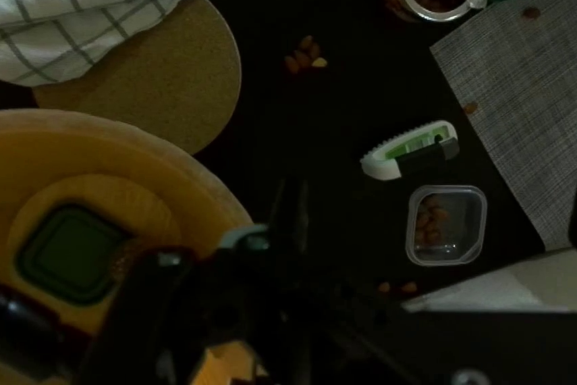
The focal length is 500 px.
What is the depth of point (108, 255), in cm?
47.1
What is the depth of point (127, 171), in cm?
41.3
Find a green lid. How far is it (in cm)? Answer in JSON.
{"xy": [69, 248], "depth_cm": 46.2}
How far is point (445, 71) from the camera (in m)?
0.535
